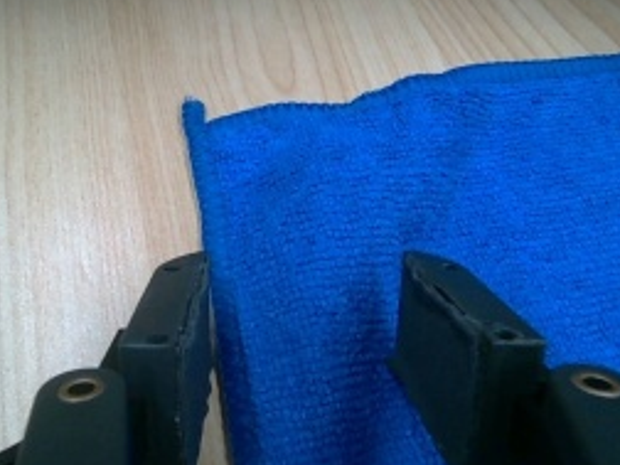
From this vantage point, how far off is the cloth located at (505, 168), in centimetres?
Answer:
Estimated at 14.3 cm.
How far does the camera sit from the surface at (569, 104), in centimetres?
Answer:
About 15.8 cm from the camera.
In this picture, how far from the camera is the surface at (362, 139), in centimetres?
Answer:
Roughly 14.0 cm from the viewpoint.
